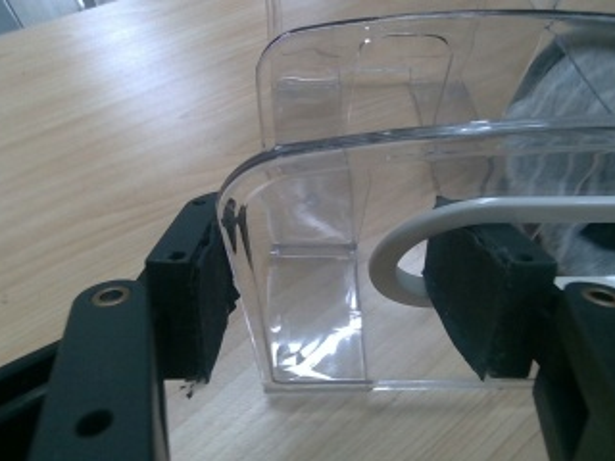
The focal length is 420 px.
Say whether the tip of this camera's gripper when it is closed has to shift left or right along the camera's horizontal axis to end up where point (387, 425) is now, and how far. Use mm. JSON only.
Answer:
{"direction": "right", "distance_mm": 30}

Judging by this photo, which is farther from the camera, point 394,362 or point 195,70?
point 195,70

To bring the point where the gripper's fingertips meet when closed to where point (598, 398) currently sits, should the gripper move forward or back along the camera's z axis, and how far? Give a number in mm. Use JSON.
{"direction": "back", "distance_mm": 52}

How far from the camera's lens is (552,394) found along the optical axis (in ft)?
0.23

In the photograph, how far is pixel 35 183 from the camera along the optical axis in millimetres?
264

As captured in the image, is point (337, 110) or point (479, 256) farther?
point (337, 110)

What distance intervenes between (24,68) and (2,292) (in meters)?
0.22

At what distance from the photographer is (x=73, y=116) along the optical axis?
0.995 feet

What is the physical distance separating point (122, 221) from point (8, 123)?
14.0 centimetres

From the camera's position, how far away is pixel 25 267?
0.743 ft

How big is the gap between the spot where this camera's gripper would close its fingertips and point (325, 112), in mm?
202

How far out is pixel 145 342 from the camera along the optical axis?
0.06 m

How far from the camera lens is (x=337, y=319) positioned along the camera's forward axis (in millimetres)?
202

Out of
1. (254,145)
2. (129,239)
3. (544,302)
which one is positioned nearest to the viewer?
(544,302)

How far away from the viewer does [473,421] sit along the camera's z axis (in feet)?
0.58

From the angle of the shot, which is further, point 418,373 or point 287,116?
point 287,116

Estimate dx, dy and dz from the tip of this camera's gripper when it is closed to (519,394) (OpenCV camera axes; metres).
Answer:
(0.090, 0.077, 0.076)

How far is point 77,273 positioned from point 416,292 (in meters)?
0.19

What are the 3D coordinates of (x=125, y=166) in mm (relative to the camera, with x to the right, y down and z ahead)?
(-119, -42, 272)

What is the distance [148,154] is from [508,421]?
0.835 ft

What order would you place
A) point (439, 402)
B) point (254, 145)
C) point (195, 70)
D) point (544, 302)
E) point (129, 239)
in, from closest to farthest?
point (544, 302) → point (439, 402) → point (129, 239) → point (254, 145) → point (195, 70)

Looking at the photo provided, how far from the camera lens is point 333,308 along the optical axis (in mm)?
205

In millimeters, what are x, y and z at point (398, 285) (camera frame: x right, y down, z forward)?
(23, 14, 107)

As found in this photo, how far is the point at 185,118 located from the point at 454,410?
251 mm

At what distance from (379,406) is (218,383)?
0.239 ft

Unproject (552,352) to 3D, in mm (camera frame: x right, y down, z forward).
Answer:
(43, 21, 72)

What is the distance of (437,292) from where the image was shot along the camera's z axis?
10.2 cm
